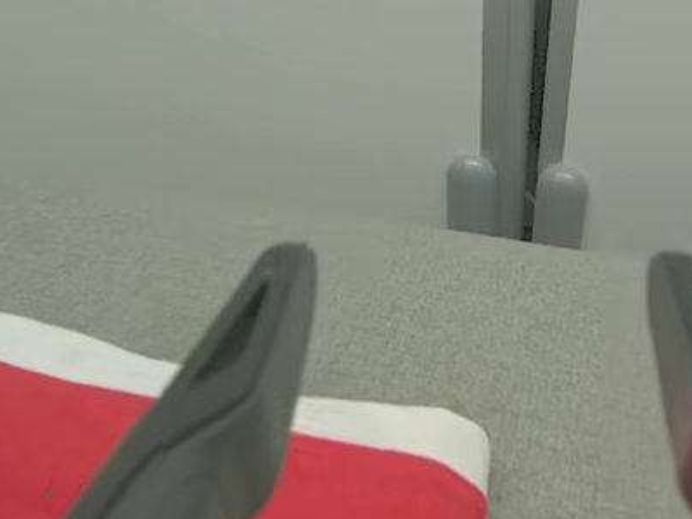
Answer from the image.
Input: Find the distance between point (514, 488) and the camera. Answer in inches.
Output: 9.5 in
Input: How much further away from here is point (345, 205) than point (40, 365)? Answer in inches.
Output: 18.3 in
Input: For this image, determine the depth of point (275, 383). Answer in inches.
Output: 3.5 in
Input: So which is further, point (531, 488) or point (599, 70)?
Output: Point (599, 70)
Input: Looking at this photo, what's the depth of point (258, 172)? Answer in inches.
Output: 27.9 in
